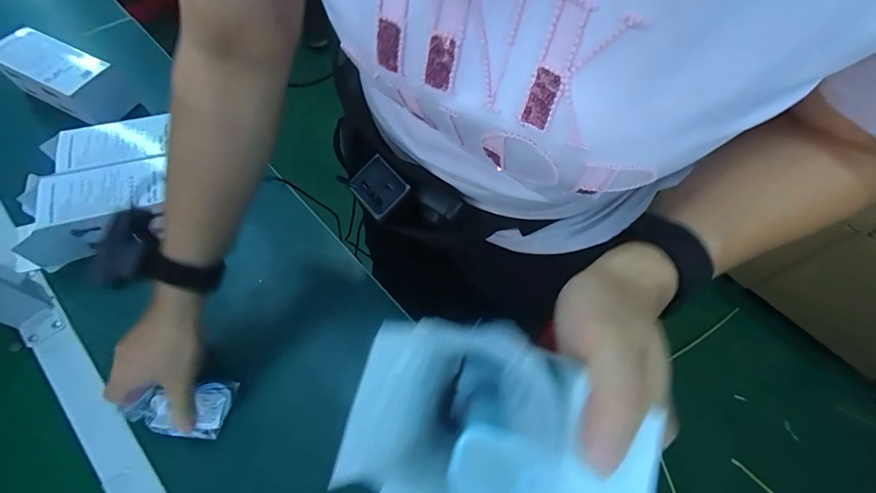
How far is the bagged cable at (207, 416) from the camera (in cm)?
42.7
